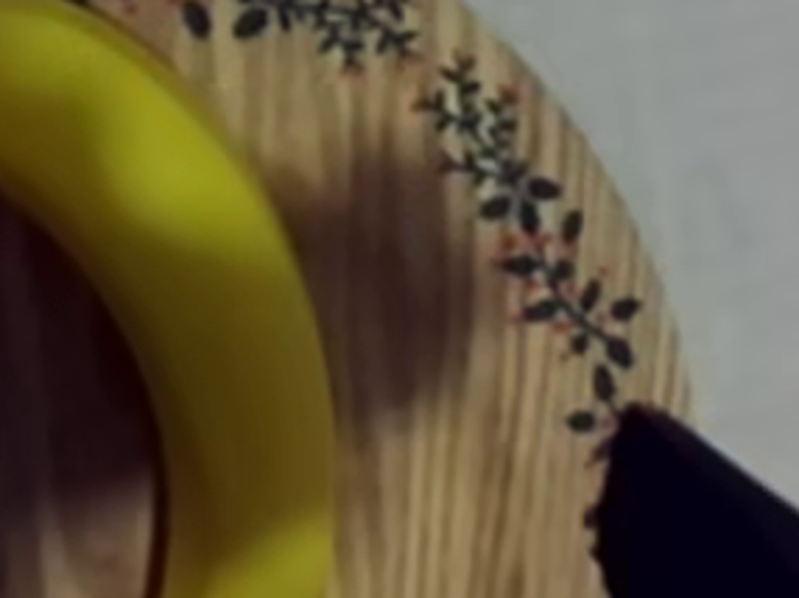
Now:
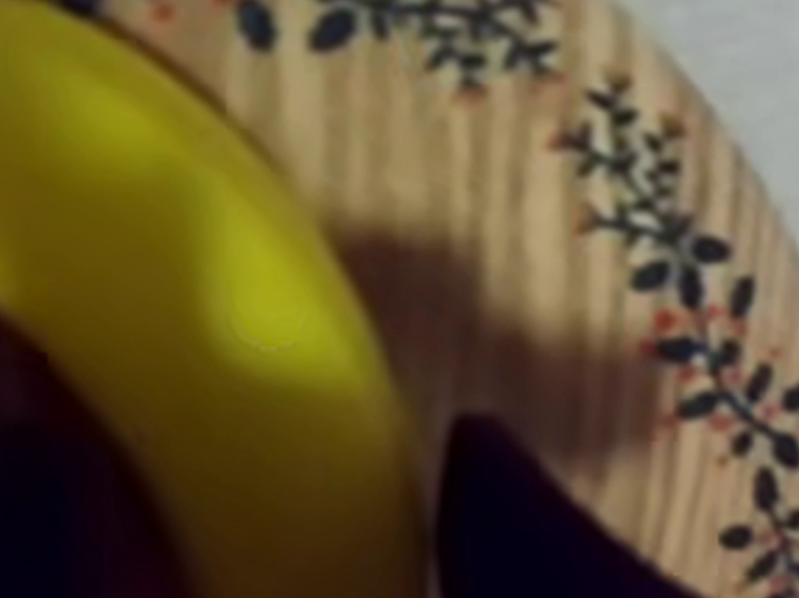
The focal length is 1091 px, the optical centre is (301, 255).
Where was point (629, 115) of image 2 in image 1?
[474, 86]
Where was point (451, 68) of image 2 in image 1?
[337, 50]
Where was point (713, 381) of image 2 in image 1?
[552, 292]
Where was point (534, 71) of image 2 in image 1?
[400, 53]
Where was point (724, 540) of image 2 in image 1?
[571, 423]
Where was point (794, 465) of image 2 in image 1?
[627, 364]
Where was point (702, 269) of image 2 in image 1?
[537, 204]
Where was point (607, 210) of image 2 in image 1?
[458, 157]
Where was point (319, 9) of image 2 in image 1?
[241, 8]
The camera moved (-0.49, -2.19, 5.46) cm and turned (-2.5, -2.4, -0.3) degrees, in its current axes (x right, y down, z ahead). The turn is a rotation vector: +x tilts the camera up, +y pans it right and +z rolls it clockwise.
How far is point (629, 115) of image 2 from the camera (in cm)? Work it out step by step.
Match in image 1: (474, 86)
Lens distortion: too large to triangulate
Depth by eye: about 15.2 cm
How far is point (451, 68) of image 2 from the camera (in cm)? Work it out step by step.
Match in image 1: (337, 50)
Lens distortion: small
Without the rotation = (337, 50) rotated by (2.5, 2.4, 0.3) degrees = (385, 0)
Disparity in y = 0 - 68 = -68 px
Pixels from centre = 0 - 255 = -255 px
Depth = (focal length * move down - pixels from centre * move ahead) / disparity = (1091 * (-2.19) - (-255) * 5.46) / (-68) = (-2389.29 - (-1392.3)) / (-68) = -996.99 / (-68) = 14.7 cm
